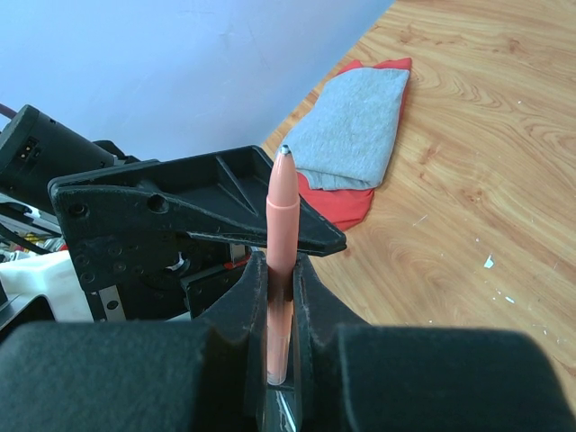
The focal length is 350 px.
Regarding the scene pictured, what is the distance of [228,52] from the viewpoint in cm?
65.7

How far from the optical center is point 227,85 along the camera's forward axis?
69.2 cm

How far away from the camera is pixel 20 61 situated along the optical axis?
54.5 cm

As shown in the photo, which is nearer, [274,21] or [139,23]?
[139,23]

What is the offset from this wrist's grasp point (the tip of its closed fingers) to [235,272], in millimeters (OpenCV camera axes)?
(-25, 17, 70)

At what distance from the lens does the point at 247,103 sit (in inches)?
28.73

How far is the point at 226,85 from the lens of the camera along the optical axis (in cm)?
69.2

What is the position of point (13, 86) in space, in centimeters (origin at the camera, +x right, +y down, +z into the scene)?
(-44.1, -20.5, 56.0)

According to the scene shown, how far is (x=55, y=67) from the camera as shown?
566 mm

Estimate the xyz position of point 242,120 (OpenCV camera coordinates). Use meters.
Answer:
(-0.092, -0.199, 0.746)

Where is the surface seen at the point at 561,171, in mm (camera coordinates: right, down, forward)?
(285, -44, 358)

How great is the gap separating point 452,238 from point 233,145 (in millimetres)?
516

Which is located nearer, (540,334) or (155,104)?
(540,334)

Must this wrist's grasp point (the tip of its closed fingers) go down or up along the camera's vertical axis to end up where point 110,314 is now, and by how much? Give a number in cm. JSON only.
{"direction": "down", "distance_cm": 3.4}

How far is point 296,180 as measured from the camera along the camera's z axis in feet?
0.344

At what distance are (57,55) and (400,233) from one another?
59.8 centimetres

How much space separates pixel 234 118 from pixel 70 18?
0.318 meters

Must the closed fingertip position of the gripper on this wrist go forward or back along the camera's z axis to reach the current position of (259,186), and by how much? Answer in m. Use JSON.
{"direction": "forward", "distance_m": 0.032}

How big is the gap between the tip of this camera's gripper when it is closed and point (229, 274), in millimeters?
76

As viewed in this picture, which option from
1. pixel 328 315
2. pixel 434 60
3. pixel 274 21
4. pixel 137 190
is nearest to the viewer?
pixel 328 315

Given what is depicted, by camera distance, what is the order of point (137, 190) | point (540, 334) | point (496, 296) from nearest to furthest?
point (137, 190)
point (540, 334)
point (496, 296)

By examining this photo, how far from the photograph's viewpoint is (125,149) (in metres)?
0.688

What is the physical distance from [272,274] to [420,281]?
0.322 m

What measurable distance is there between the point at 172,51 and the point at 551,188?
0.605 metres

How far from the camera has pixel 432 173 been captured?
1.480 ft

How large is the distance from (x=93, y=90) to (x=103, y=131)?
7.8cm

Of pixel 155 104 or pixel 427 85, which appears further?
pixel 155 104
